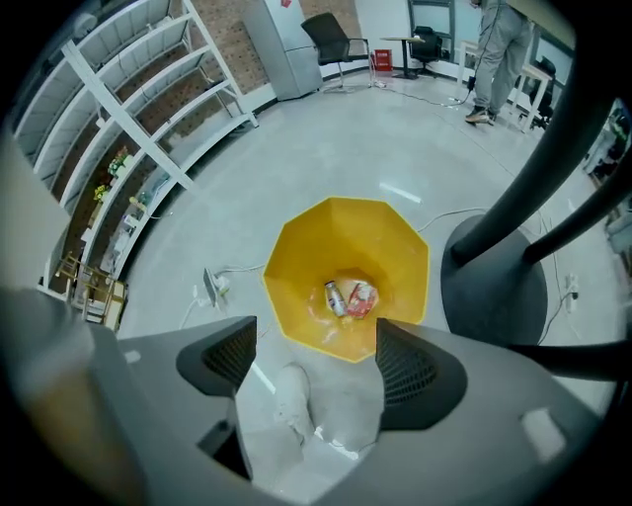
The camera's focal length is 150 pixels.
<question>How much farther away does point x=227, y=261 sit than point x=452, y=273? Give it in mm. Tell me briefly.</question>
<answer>That's about 263 millimetres.</answer>
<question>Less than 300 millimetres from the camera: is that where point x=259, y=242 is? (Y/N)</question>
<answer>N</answer>
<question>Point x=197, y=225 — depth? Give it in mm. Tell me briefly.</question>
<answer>845 millimetres.</answer>
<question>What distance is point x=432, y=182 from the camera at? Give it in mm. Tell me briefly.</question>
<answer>Looks like 539 millimetres.</answer>
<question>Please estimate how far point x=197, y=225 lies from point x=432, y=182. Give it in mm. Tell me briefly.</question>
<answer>Looks like 1357 millimetres.</answer>
